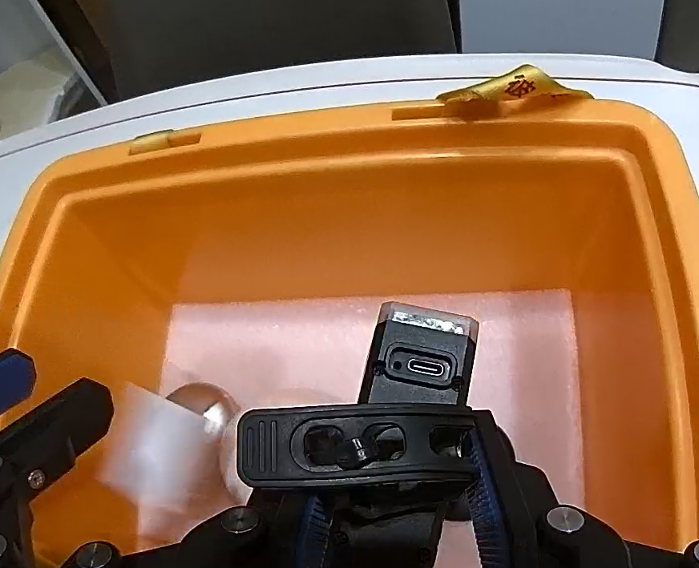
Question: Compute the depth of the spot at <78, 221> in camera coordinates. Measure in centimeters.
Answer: Depth: 22.9 cm.

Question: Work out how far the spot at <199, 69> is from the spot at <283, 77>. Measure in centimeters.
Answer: Estimated: 13.1 cm.

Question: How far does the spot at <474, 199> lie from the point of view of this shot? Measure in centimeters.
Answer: Estimated at 19.8 cm.

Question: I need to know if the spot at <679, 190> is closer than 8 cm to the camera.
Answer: No

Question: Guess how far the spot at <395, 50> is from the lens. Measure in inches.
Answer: Looks like 18.2 in.

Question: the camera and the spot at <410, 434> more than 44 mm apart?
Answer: Yes

